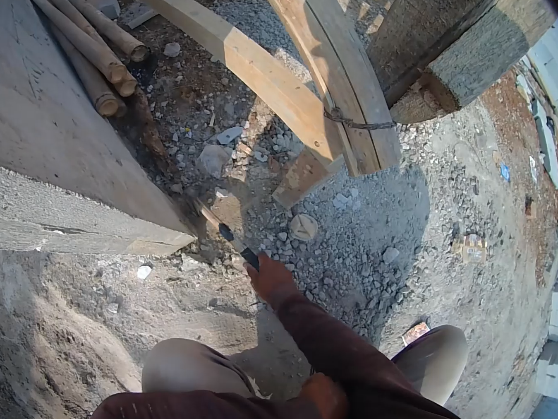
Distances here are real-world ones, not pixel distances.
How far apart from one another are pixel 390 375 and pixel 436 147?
2.734 feet

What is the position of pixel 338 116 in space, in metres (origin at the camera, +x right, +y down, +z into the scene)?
(0.055, -0.081, 0.211)

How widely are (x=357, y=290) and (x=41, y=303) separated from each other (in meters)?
0.946

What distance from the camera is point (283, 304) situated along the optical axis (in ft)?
1.501

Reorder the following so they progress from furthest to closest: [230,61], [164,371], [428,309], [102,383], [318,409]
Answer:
[428,309] > [102,383] > [230,61] > [164,371] > [318,409]

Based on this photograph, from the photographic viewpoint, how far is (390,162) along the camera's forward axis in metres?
0.217

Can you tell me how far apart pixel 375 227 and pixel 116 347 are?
0.808 meters

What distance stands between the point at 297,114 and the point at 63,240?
0.305 meters

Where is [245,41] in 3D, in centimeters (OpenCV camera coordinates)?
(-3.4, -24.1, 30.6)

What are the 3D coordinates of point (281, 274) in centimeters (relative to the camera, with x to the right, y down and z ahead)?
(0.7, 13.0, 50.4)

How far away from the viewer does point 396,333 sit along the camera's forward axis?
67.7 cm

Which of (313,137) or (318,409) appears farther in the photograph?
(313,137)

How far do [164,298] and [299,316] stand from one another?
346mm

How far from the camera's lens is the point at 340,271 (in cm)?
69.1

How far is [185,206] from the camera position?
0.640m

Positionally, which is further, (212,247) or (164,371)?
(212,247)

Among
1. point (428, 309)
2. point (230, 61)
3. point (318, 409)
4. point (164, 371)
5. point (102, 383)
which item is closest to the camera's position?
point (318, 409)

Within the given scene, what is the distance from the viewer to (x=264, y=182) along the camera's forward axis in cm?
68.9

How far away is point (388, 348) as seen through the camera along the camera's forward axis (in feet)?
2.194

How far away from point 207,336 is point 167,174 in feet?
1.424

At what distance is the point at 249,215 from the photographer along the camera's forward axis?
2.204 ft

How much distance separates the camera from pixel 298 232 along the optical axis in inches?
26.23

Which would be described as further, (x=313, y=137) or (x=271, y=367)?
(x=271, y=367)
